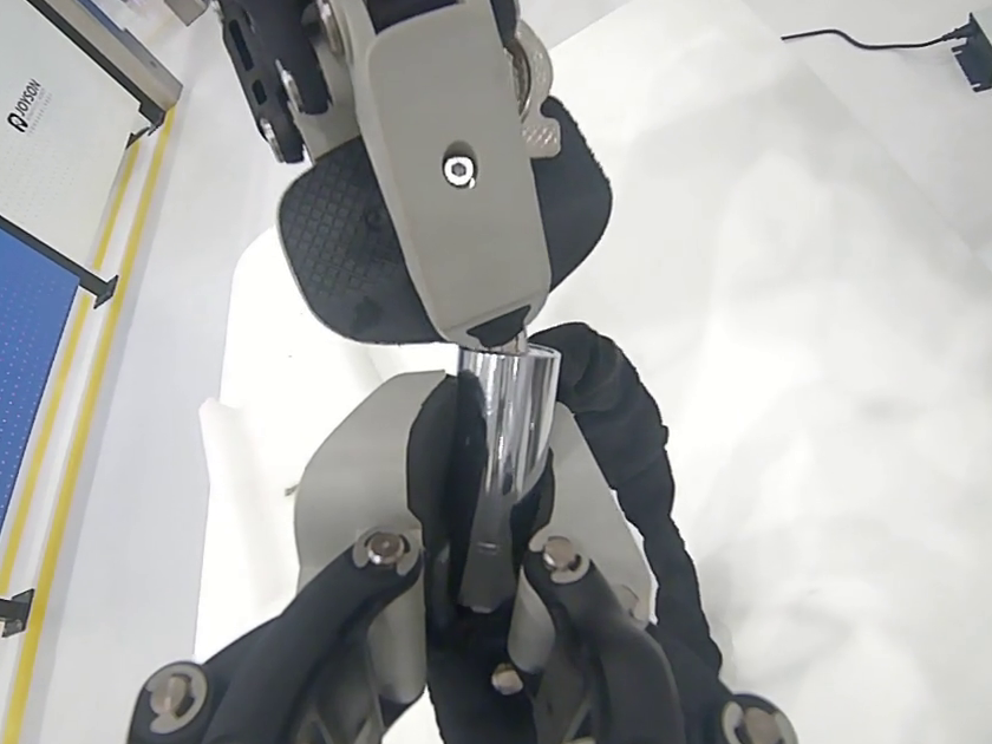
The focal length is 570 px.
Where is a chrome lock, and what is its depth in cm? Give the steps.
Location: (514, 423)
Edges: (509, 343), (510, 598)
Size in pixels = √((510 - 509)² + (598 - 343)²) = 255 px
Actual size ≈ 4.7 cm
Distance from the camera = focal length × actual size / size in pixels = 570 × 4.7 / 255 = 10.5 cm
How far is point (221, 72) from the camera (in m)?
3.258
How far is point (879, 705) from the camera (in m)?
0.240
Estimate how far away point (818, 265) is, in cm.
33.5
